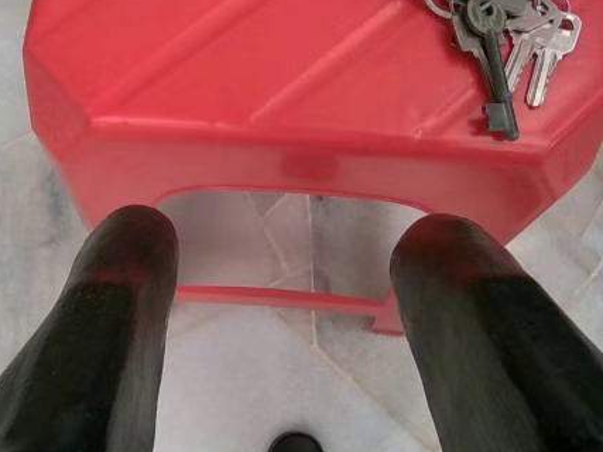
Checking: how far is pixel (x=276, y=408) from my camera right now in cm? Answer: 62.4 cm
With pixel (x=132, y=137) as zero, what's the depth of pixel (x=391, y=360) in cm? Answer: 42.0 cm
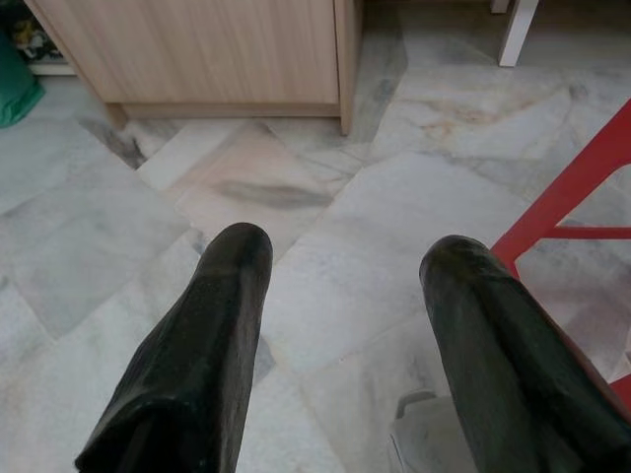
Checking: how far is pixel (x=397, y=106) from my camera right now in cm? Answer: 91.9 cm
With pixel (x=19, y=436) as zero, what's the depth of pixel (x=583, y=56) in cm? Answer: 34.4 cm
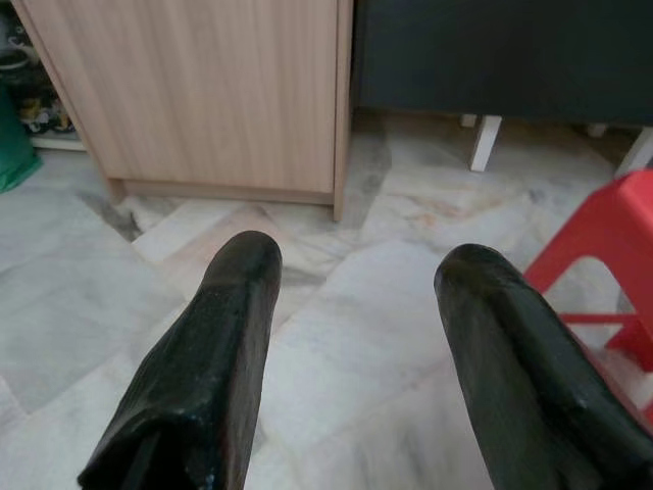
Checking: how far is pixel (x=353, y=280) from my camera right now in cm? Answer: 87.9 cm
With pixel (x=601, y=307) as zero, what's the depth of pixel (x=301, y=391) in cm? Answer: -13.3 cm
